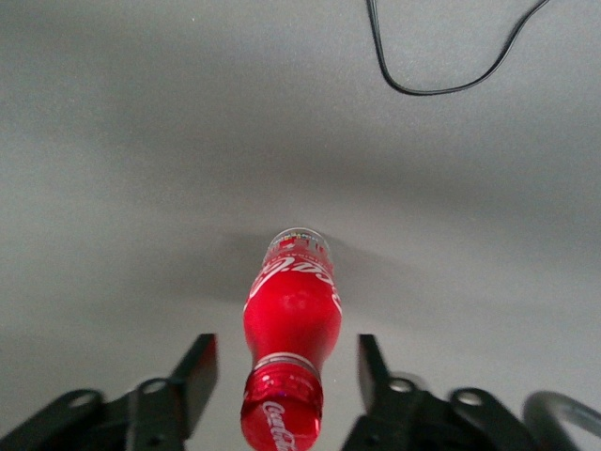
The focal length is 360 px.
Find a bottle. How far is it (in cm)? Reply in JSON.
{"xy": [292, 324], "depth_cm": 15.8}
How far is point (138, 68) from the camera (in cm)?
26.5
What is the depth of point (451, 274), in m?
0.294
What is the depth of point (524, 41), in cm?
26.0
